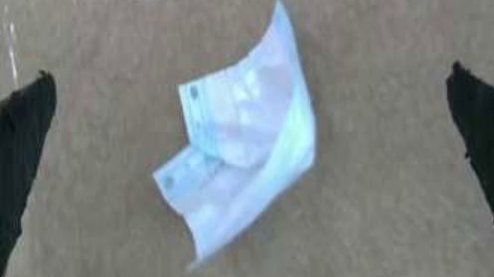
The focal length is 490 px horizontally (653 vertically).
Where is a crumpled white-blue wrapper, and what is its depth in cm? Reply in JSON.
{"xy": [246, 134], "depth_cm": 32.0}
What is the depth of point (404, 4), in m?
0.324
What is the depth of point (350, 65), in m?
0.329
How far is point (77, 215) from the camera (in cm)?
33.3
